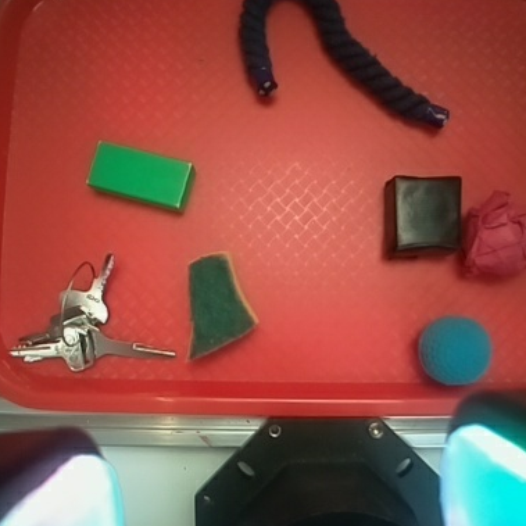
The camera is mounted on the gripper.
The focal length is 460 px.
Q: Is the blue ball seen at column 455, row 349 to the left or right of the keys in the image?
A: right
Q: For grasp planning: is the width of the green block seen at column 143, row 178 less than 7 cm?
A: Yes.
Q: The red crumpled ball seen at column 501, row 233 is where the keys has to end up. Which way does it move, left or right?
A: right
